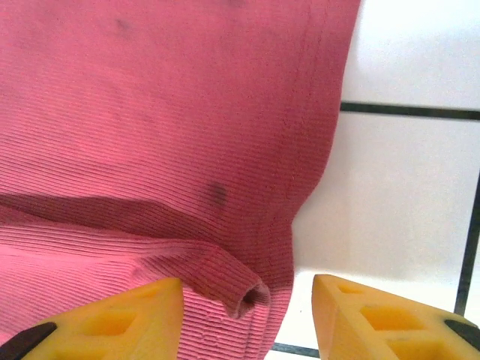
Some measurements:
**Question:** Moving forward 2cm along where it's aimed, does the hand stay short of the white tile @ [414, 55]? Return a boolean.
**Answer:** True

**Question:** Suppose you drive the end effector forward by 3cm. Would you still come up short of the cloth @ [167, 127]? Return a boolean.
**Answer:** True

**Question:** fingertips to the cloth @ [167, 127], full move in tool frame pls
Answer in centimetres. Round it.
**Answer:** left by 3 / up by 4 / forward by 5

